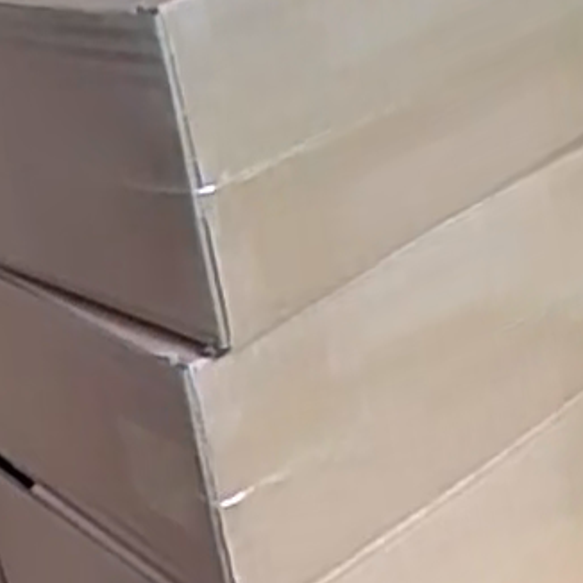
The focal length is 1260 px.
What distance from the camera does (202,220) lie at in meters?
0.410

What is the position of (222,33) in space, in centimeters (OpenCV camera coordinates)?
(-2.2, -8.2, 39.8)

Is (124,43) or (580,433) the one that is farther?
(580,433)

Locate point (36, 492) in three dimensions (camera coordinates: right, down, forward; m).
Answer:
(-0.125, 0.098, 0.611)

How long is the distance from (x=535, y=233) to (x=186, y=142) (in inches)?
8.10

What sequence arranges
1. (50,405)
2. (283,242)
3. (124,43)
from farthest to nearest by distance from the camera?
(50,405)
(283,242)
(124,43)

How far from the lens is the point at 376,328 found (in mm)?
495

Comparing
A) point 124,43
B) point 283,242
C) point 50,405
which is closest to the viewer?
point 124,43

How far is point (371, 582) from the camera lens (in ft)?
1.773

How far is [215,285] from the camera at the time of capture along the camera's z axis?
427 millimetres

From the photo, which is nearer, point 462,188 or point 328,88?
point 328,88

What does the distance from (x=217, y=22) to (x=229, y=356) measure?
121mm

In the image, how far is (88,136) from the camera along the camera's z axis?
44.7cm

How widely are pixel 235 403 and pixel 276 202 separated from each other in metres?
0.077

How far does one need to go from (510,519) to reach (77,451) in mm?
206

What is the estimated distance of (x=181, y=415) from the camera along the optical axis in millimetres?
466

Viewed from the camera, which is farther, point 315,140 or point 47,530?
point 47,530

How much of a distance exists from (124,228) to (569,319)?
230mm

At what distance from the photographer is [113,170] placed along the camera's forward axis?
0.440 metres

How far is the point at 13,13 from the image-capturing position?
1.428ft

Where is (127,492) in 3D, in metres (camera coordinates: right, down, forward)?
(-0.071, 0.087, 0.541)

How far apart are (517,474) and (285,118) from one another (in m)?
0.248

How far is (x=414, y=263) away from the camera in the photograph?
50.0cm
